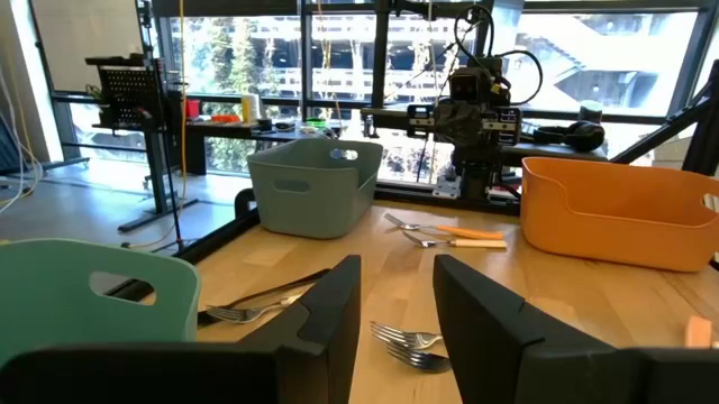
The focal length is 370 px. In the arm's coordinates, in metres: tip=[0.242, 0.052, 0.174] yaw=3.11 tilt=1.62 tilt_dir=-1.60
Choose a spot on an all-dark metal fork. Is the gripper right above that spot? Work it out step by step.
All-dark metal fork: pixel (433, 364)
Where the gripper would land: below the image
Error right in the image ~ 0.063 m
Error up in the image ~ 0.172 m
Image right, in the arm's axes = (cos(yaw), sin(yaw)) = (cos(3.11), sin(3.11)) = (-1.000, 0.032)
Image up, in the arm's axes = (-sin(yaw), cos(yaw)) = (-0.032, -1.000)
Move = error right * image right + error up * image up = 0.063 * (-1.000, 0.032) + 0.172 * (-0.032, -1.000) = (-0.069, -0.170) m
New position = tip + move = (0.242, 0.052) + (-0.069, -0.170) = (0.173, -0.118) m
Length of the move = sqrt((-0.069)**2 + (-0.170)**2) = 0.183 m
Lined up (within 0.02 m)? 0.183 >= 0.02, so no
